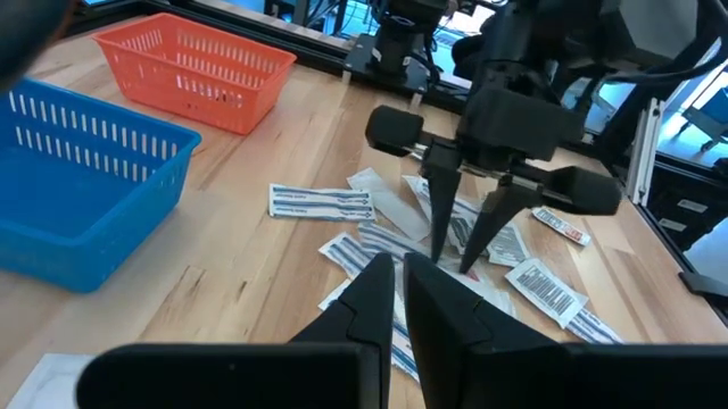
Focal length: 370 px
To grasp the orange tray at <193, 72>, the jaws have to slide left.
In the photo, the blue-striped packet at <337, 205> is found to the left of the gripper.
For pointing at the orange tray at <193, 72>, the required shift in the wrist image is up.
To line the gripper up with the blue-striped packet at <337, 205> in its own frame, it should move 1 inch to the left and 2 inches down.
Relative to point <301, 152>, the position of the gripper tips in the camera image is lower.
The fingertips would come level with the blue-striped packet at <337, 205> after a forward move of 8 inches.
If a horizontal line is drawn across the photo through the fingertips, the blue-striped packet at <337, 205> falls above it.
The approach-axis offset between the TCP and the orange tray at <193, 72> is 10 inches.
